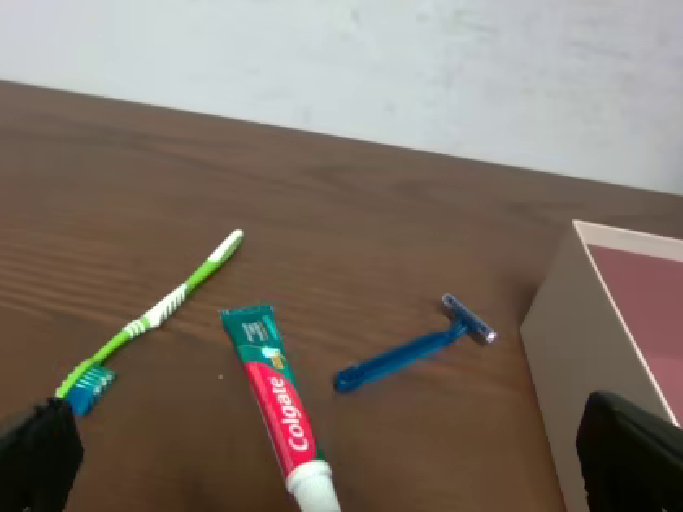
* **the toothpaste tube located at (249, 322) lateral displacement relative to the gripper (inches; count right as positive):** -1.6
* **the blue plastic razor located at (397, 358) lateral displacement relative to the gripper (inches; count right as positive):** 2.0
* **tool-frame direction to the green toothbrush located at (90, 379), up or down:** down
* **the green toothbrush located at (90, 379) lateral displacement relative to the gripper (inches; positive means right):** -4.7
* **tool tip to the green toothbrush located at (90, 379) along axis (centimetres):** 14.4
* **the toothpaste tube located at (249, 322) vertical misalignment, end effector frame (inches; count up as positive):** -4.7
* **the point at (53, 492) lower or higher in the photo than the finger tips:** lower
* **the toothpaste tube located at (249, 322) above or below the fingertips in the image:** above
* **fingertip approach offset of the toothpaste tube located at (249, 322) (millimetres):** 196
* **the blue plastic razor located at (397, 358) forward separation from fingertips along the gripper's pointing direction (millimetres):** 187
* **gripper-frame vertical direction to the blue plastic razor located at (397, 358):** down
